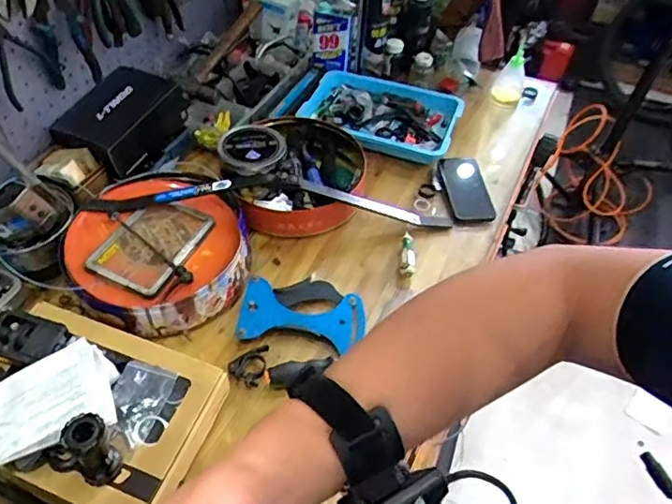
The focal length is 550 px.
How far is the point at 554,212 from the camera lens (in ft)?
7.504

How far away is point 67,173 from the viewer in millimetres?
892

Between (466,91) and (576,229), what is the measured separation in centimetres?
119.7

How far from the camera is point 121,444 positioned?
663mm

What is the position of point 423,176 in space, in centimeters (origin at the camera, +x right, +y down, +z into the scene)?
(18.2, -15.9, 116.8)

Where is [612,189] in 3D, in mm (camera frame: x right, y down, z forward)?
(1185, -268, 2443)

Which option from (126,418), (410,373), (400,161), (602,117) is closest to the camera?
(410,373)

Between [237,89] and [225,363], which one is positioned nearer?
[225,363]

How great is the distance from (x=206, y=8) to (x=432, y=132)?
0.568m

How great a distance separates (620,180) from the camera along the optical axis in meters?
2.446

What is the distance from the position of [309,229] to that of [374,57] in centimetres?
53.8

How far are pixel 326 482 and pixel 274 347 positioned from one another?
21.79 inches

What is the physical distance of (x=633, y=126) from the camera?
2488mm

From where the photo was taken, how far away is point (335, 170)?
110.6 cm

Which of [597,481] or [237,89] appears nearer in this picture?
[237,89]

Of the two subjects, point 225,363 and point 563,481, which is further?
point 563,481

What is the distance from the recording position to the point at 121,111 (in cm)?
98.0

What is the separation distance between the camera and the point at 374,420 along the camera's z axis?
0.301 m

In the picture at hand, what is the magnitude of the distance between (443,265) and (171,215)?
0.498 m

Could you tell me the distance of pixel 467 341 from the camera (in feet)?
1.023

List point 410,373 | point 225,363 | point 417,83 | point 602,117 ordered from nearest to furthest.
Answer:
1. point 410,373
2. point 225,363
3. point 417,83
4. point 602,117

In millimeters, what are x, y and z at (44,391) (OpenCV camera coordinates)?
(-350, 167, 633)

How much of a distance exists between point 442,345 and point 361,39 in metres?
1.091
